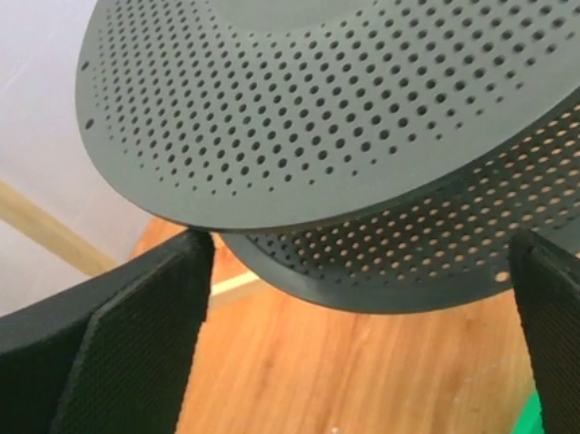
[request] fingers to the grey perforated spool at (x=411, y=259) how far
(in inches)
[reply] about 1.2 inches
